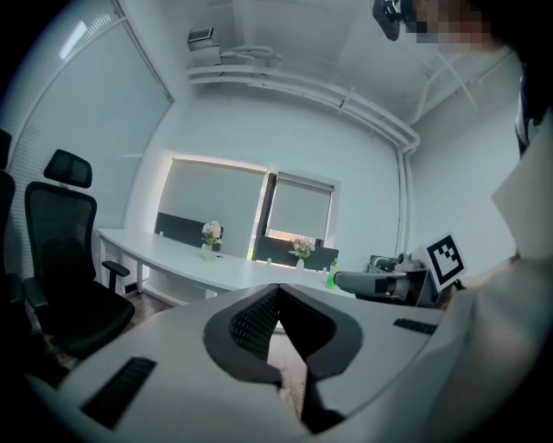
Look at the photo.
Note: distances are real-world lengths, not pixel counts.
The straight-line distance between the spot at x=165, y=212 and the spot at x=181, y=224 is 43 cm.
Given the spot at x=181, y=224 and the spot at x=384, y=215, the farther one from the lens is the spot at x=384, y=215.
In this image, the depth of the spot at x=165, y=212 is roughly 127 cm.
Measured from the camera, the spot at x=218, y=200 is 134 cm away.
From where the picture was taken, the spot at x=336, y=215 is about 134 cm away.
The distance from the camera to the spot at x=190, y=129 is 126 cm.
